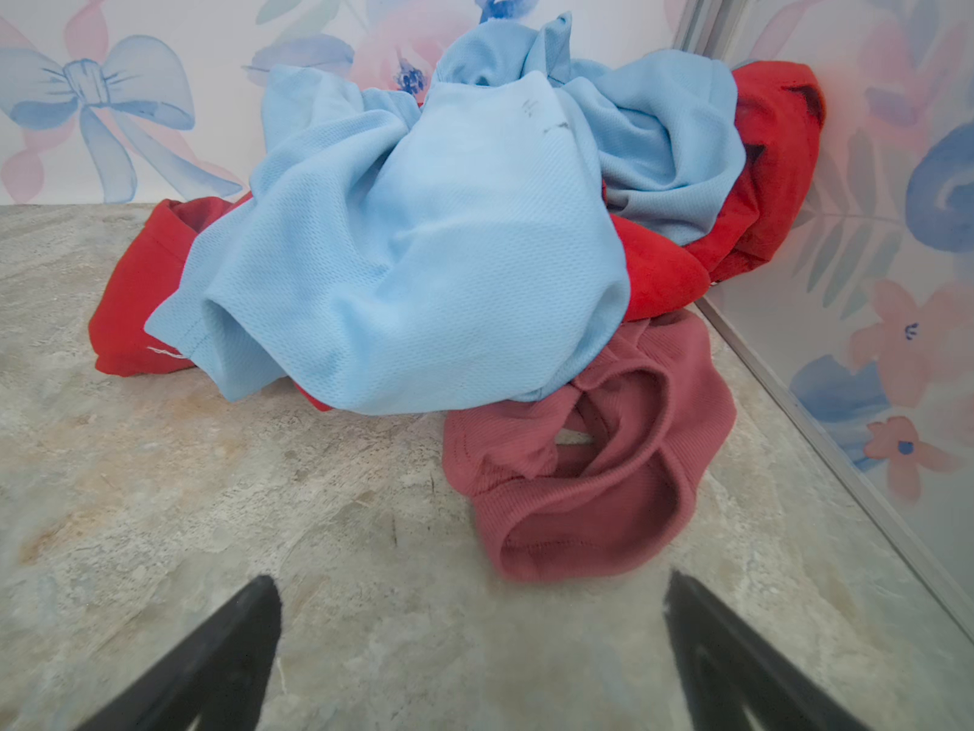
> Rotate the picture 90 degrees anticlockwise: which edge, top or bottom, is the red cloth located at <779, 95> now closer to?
top
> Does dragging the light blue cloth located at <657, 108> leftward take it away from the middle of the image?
no
